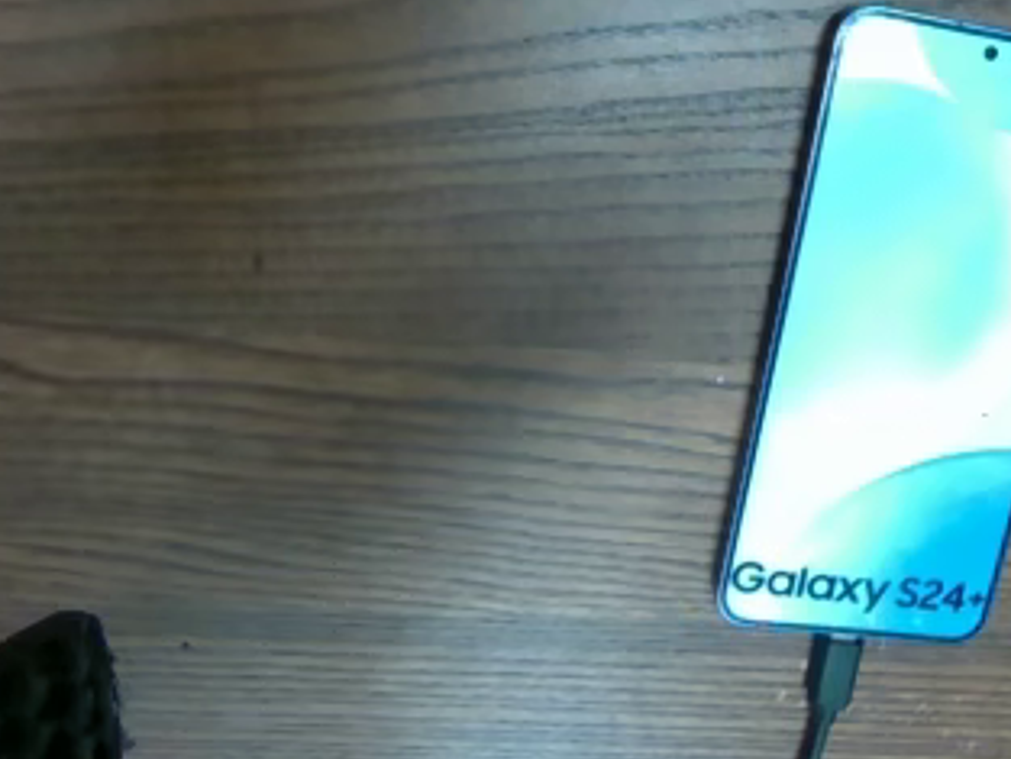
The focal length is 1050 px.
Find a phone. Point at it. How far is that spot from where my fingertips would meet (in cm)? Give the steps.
Where the fingertips would meet: at (618, 671), depth ≈ 9.5 cm
Phone: at (967, 117), depth ≈ 24.7 cm
Ahead = object depth - fingertip depth = 24.7 - 9.5 = 15.2 cm
Right of the fingertips ≈ 8.1 cm
Down from the fingertips ≈ -7.7 cm
Straight-line distance = √(ahead² + right² + down²) = √(15.2² + 8.1² + (-7.7)²) = 18.9 cm
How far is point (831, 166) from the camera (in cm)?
24.7
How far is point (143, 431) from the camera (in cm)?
24.9
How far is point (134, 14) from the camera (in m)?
0.226
